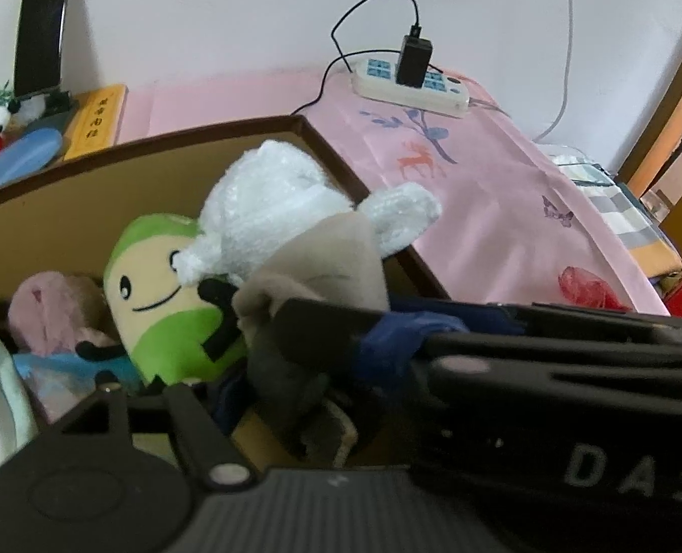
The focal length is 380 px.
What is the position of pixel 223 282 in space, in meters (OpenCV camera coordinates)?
(-0.052, 0.002, 0.160)

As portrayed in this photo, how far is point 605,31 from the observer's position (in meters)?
0.560

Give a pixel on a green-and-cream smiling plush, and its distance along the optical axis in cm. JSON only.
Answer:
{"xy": [162, 302], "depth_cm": 16.6}

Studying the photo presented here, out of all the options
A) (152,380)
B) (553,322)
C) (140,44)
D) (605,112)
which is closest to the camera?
(553,322)

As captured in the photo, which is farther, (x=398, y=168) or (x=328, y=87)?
(x=328, y=87)

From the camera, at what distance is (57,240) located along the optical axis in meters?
0.179

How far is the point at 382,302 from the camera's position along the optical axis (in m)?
0.118

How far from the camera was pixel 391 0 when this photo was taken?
1.446 ft

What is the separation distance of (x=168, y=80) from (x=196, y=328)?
17.15 inches

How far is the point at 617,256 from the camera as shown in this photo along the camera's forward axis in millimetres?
358

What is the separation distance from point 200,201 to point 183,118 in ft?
0.732

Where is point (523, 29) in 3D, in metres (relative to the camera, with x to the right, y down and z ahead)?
(0.349, -0.470, 0.535)

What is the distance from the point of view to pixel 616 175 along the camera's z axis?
1.111m

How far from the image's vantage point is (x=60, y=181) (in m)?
0.162

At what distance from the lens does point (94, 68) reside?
0.361 m

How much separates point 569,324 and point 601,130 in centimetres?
114.0

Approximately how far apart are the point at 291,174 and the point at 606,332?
0.135 m

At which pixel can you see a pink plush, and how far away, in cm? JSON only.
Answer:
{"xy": [52, 311], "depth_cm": 16.0}

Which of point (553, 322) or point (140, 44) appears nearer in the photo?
point (553, 322)
